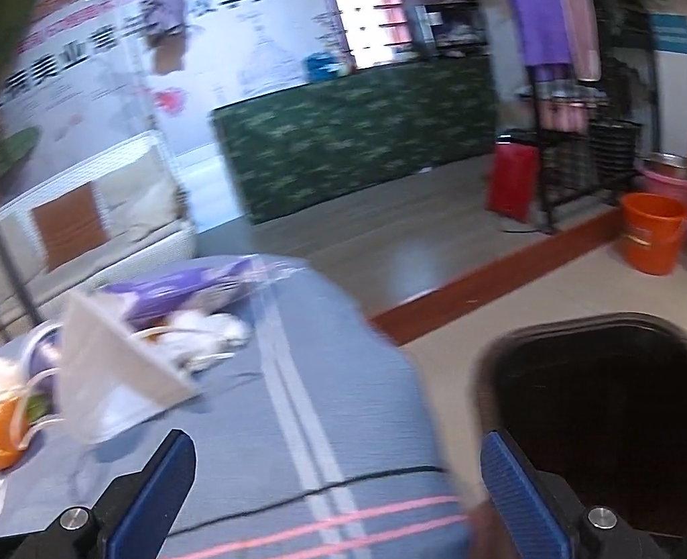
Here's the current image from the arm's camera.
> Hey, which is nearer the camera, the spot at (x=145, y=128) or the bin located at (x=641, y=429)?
The bin located at (x=641, y=429)
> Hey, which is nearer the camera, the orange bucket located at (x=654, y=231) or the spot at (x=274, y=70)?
The orange bucket located at (x=654, y=231)
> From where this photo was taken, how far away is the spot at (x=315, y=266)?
166.0 cm
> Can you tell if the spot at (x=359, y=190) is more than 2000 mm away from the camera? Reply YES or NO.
YES
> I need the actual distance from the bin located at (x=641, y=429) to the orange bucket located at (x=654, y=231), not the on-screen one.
128.2 cm
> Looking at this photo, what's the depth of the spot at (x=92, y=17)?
185.5 cm
